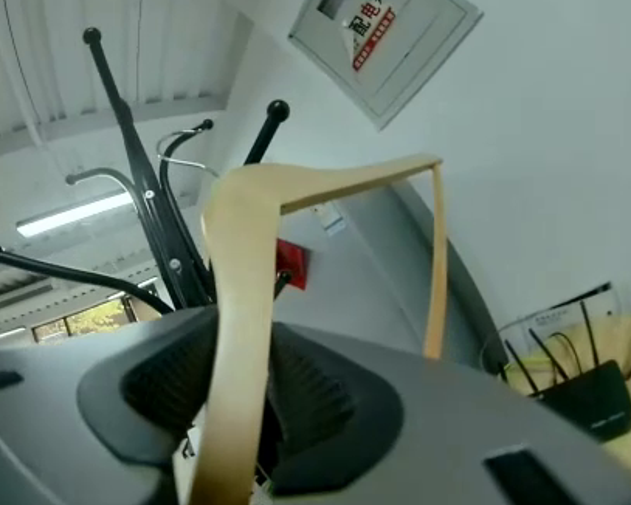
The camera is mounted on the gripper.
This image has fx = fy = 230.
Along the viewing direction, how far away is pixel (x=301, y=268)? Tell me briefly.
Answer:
30.3 in.
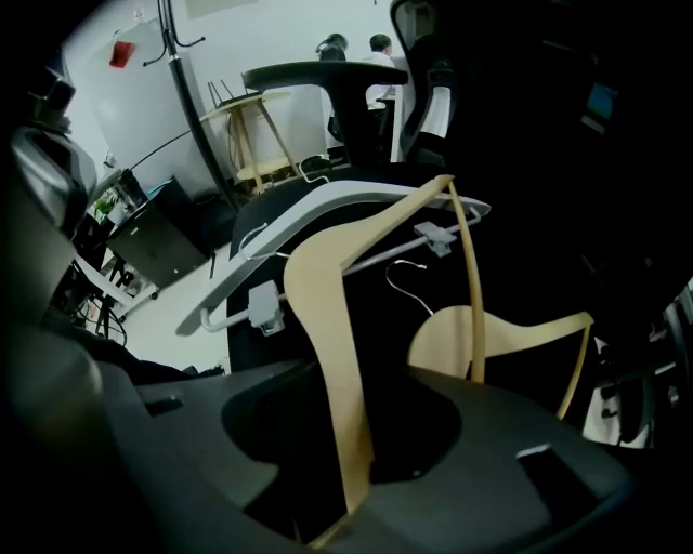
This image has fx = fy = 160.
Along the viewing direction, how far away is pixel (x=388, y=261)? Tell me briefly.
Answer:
6.5 in.
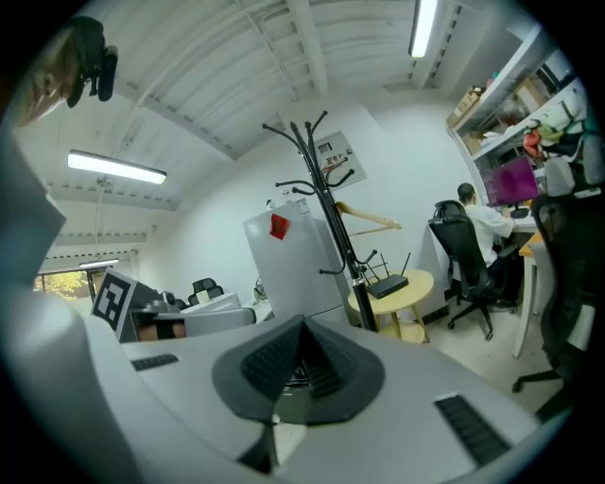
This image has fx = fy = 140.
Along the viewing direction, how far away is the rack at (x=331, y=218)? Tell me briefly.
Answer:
21.1 in.
